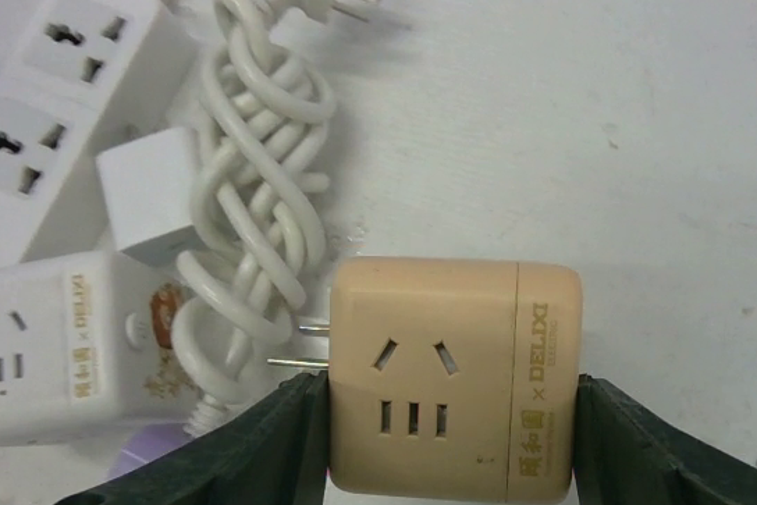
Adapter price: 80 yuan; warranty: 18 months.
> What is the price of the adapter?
80 yuan
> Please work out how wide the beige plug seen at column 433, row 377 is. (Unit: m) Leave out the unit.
0.055
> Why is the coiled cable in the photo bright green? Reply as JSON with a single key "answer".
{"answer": "The coiled cable isn't green; it is white."}
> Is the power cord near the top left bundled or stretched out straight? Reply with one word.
Bundled
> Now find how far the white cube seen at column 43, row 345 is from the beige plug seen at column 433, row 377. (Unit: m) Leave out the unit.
0.134
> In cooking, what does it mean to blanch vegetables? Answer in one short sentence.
It means boiling them briefly and then cooling them quickly in ice water.
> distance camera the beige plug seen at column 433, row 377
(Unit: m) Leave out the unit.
0.133
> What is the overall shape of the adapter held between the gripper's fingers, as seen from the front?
Square with rounded corners
